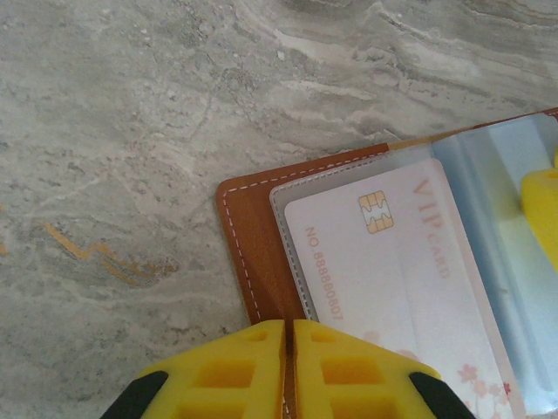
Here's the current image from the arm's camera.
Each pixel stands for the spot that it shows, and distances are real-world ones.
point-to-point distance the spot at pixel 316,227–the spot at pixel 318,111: 39mm
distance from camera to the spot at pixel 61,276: 83mm
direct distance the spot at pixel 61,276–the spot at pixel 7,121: 40mm
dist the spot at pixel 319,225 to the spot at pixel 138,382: 60mm
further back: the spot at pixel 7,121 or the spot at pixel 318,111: the spot at pixel 318,111
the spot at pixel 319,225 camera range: 100mm
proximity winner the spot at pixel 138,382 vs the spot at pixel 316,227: the spot at pixel 138,382
